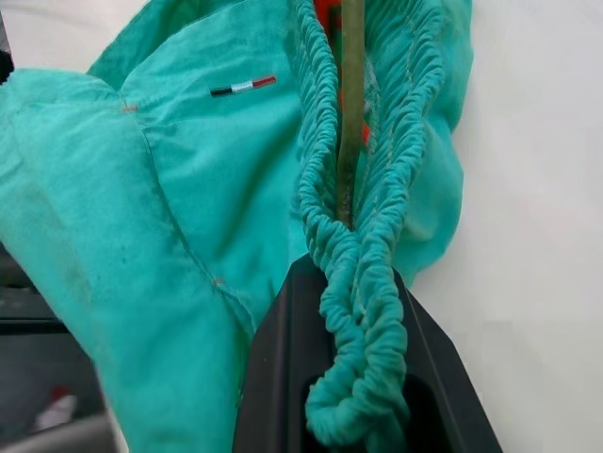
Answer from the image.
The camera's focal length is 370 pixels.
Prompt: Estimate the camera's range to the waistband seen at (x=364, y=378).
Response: roughly 5.6 cm

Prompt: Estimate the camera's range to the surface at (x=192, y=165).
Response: roughly 12.9 cm

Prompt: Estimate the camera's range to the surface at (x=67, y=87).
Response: roughly 15.5 cm

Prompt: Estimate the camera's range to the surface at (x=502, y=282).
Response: roughly 17.5 cm

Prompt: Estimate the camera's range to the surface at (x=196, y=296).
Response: roughly 10.4 cm

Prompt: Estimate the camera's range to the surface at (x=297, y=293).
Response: roughly 6.6 cm

